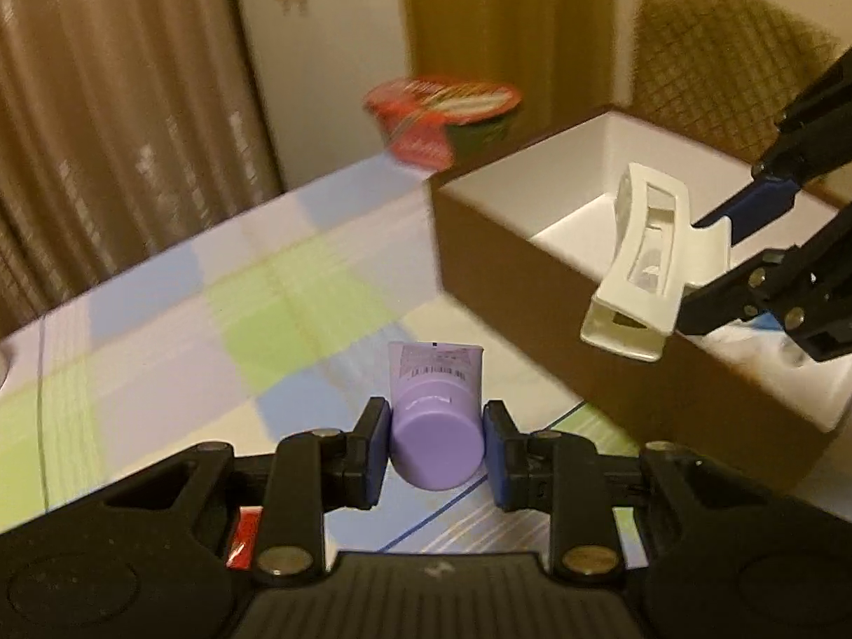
If the photo were a map with north at the top, would the clip be south of the red-lidded cup?
yes
Pulled directly away from the camera, would the red-lidded cup lead the way ahead of the purple tube?
yes
A sideways reach starts at the purple tube and ends at the clip. Which image direction is that, left or right?
right
If some code reports x(the red-lidded cup) > x(the clip) for this photo, which way across the image, right or left, does its x-axis run?
left
Suppose the red-lidded cup and the purple tube traded spots. Would the red-lidded cup then be nearer the camera than the purple tube?
yes
